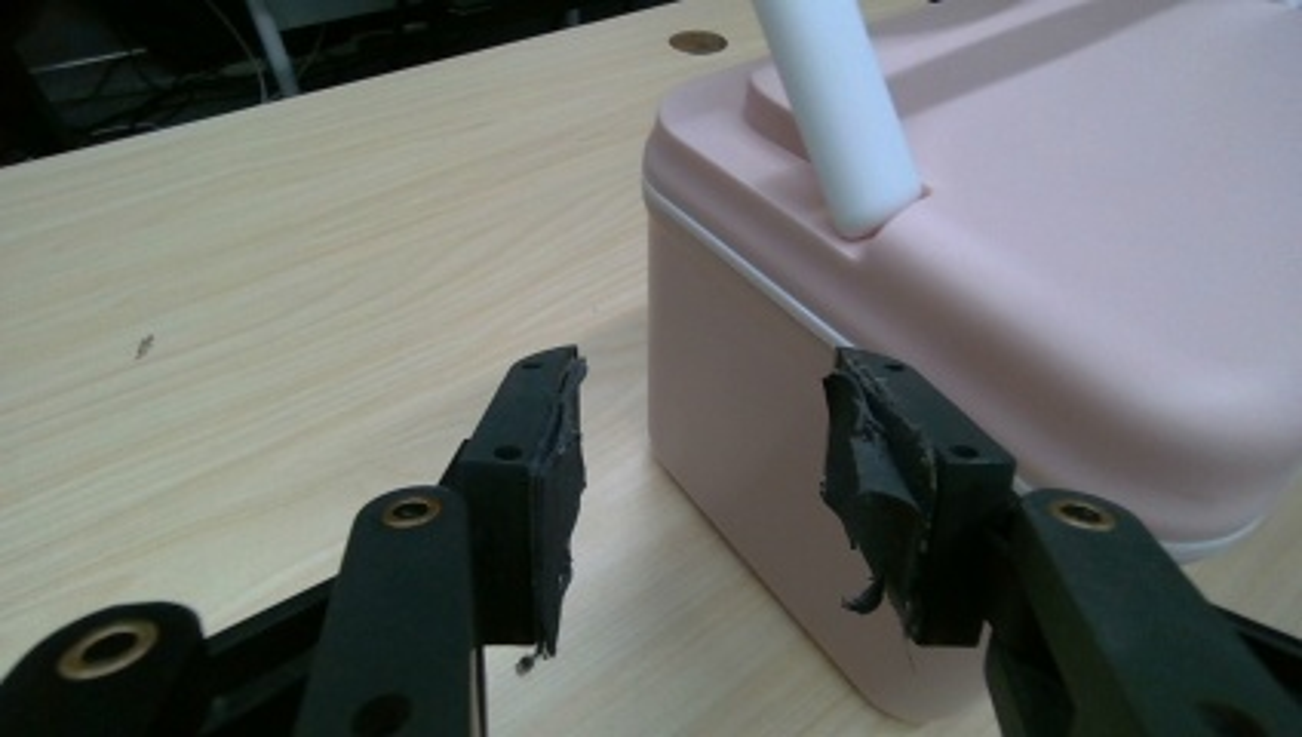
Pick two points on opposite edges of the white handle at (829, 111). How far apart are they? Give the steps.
Physical span ≈ 1.8 cm
Opposite edges: (796, 123), (888, 90)
Span in pixels = √((888 - 796)² + (123 - 90)²) = 98 px
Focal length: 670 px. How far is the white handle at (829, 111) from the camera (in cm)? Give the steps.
Distance from the camera = focal length · physical span / span in pixels = 670 · 1.8 / 98 = 12.3 cm
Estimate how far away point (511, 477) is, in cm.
7.5
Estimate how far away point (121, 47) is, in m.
1.65
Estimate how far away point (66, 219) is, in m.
0.37
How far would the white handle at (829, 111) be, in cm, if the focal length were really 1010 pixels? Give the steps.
Distance from the camera = focal length · physical span / span in pixels = 1010 · 1.8 / 98 = 18.6 cm
